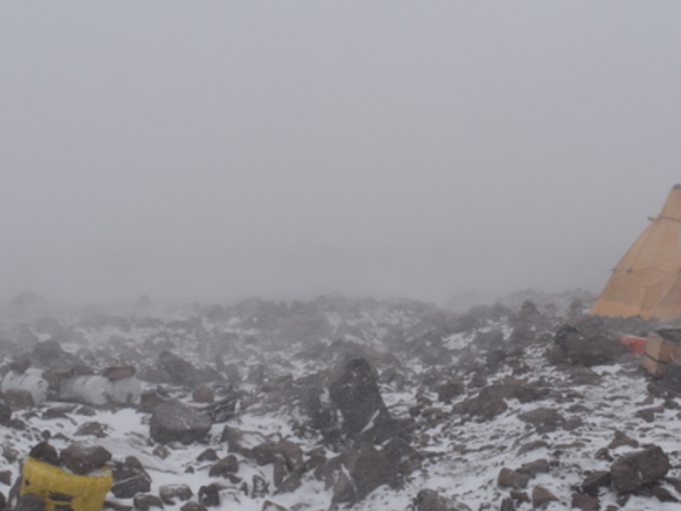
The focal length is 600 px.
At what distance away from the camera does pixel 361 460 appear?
21.0 feet

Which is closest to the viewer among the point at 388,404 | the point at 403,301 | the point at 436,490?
the point at 436,490

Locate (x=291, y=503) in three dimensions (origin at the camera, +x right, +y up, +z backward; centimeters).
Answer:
(-52, -262, -623)

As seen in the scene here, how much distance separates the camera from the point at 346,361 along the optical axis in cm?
806

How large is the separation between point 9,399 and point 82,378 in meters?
1.17

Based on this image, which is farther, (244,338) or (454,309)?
(454,309)

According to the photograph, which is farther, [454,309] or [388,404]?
[454,309]

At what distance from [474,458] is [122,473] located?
11.8 ft

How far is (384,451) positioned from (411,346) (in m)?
6.91

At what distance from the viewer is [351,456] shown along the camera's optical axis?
6552 mm

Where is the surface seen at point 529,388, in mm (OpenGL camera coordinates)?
(2405, -1701, -7672)

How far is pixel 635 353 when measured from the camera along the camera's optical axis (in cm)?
864

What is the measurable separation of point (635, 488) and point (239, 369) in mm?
9626

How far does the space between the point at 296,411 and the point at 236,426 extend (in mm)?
886

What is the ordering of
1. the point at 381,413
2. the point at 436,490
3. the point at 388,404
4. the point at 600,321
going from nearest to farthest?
1. the point at 436,490
2. the point at 381,413
3. the point at 388,404
4. the point at 600,321

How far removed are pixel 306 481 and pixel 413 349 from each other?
682 centimetres

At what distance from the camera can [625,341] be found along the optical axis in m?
8.87

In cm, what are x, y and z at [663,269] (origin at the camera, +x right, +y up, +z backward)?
(677, -32, -1284)

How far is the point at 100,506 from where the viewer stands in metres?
4.99

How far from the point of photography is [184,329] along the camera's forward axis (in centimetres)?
1690

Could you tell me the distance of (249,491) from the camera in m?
6.34

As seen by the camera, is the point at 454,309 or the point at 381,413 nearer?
the point at 381,413

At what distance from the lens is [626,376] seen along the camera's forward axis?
759cm
